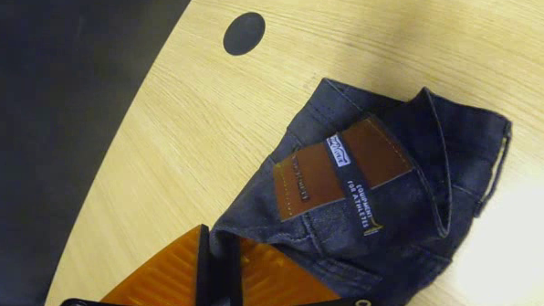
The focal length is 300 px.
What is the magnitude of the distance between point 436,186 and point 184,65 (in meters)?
0.29

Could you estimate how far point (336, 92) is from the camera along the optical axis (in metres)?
0.21

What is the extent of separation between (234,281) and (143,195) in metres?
0.25

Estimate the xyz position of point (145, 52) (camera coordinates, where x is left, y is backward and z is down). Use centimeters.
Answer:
(16.2, -32.8, -14.6)

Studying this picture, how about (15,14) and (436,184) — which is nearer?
(436,184)

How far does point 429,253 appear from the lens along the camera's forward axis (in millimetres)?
131

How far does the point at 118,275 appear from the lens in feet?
0.99

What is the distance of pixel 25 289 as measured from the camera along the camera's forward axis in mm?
400

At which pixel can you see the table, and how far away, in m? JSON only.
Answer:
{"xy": [449, 17], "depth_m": 0.166}

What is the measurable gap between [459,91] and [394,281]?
0.14 metres

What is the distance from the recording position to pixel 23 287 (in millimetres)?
393

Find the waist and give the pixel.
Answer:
[375, 183]

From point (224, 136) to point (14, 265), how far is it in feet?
1.67

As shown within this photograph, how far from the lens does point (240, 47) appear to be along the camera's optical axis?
0.27 metres

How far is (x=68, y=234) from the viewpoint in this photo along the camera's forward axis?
1.326 ft

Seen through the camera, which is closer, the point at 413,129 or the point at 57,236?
the point at 413,129

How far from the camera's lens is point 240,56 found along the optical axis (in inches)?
10.59

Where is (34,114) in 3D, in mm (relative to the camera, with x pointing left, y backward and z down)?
(272, -250, -39)

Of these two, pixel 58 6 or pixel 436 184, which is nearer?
pixel 436 184
